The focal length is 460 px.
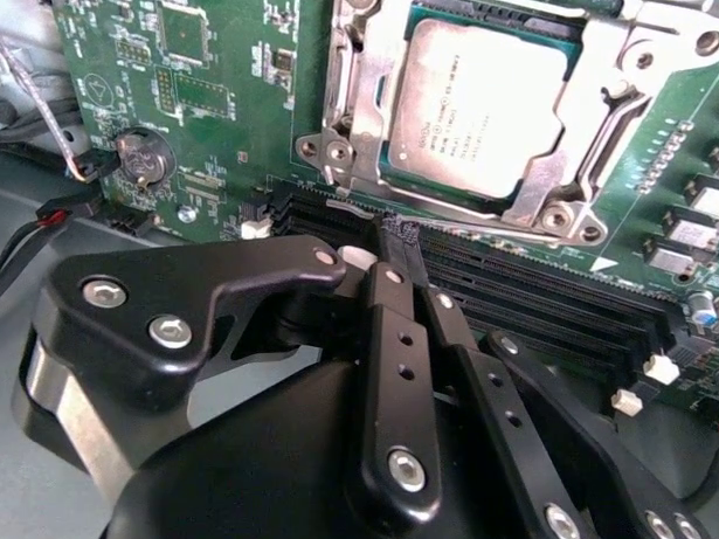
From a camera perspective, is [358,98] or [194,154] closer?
[358,98]

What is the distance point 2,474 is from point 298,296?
0.105 meters

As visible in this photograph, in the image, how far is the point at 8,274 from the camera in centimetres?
16.6

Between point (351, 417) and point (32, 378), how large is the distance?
0.172 ft

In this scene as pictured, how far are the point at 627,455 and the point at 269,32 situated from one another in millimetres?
142

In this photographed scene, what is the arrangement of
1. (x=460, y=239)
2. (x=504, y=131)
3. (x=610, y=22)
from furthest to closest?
(x=460, y=239)
(x=504, y=131)
(x=610, y=22)

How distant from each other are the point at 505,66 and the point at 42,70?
19.4 cm

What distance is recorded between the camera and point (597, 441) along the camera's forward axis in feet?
0.309

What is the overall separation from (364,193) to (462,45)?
0.057 metres

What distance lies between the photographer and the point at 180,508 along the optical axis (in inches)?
2.08

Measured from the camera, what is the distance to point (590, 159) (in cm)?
12.4

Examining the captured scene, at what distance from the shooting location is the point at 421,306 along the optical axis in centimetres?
12.3

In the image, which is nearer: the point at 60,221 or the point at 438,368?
the point at 438,368

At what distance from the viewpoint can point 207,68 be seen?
0.149 m

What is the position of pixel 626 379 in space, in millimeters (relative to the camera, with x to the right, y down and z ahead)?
(93, 38, 161)

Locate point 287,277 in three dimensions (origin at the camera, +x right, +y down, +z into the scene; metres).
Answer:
(-0.016, 0.002, 0.100)

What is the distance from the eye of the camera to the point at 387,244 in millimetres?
140

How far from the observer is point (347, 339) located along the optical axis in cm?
10.9

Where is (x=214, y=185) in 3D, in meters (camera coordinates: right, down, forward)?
(-0.057, -0.033, 0.180)

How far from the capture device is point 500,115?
0.122 metres

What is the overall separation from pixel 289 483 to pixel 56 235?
0.586ft

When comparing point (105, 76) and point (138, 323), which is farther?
point (105, 76)

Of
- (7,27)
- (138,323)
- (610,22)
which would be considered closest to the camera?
(138,323)
